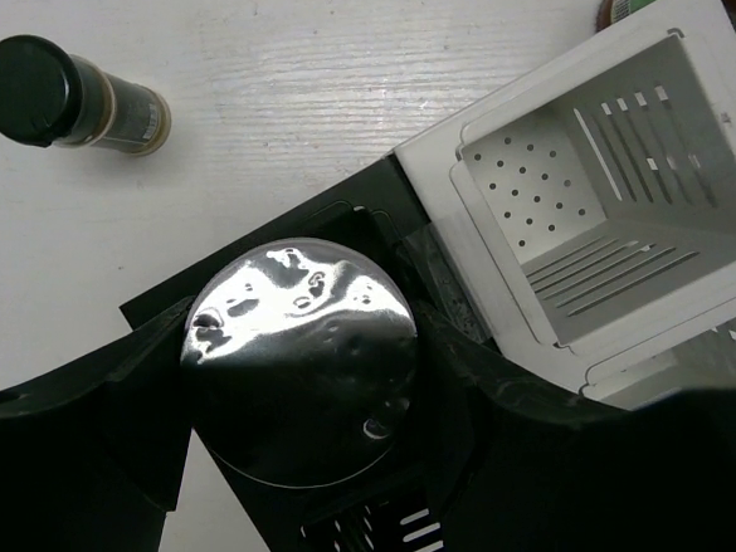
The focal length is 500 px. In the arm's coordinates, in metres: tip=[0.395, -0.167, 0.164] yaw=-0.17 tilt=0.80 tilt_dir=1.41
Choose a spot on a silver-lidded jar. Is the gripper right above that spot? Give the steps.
Silver-lidded jar: pixel (298, 364)
Going straight down, the gripper lands at: (306, 310)
Gap right in the picture ≈ 0.000 m
Gap up in the picture ≈ -0.005 m
Picture right, in the arm's axes = (cos(yaw), sin(yaw)) = (cos(-0.17), sin(-0.17)) = (0.986, -0.169)
Picture up, in the arm's axes = (-sin(yaw), cos(yaw)) = (0.169, 0.986)
Move = gap right · picture right + gap up · picture up = 0.000 · (0.986, -0.169) + (-0.005) · (0.169, 0.986) = (-0.001, -0.005) m
New position = tip + move = (0.395, -0.167) + (-0.001, -0.005) = (0.394, -0.172) m
Length of the move = √((-0.001)² + (-0.005)²) = 0.005 m
Lined up (within 0.02 m)? 0.005 < 0.02, so yes
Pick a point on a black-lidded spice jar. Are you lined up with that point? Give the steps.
Black-lidded spice jar: pixel (44, 96)
Going straight down, the gripper lands at: (306, 310)
Gap right in the picture ≈ -0.102 m
Gap up in the picture ≈ 0.074 m
Picture right, in the arm's axes = (cos(yaw), sin(yaw)) = (cos(-0.17), sin(-0.17)) = (0.986, -0.169)
Picture up, in the arm's axes = (-sin(yaw), cos(yaw)) = (0.169, 0.986)
Move = gap right · picture right + gap up · picture up = -0.102 · (0.986, -0.169) + 0.074 · (0.169, 0.986) = (-0.088, 0.090) m
New position = tip + move = (0.395, -0.167) + (-0.088, 0.090) = (0.307, -0.077) m
Length of the move = √((-0.088)² + 0.090²) = 0.126 m
Lined up (within 0.02 m)? 0.126 ≥ 0.02, so no
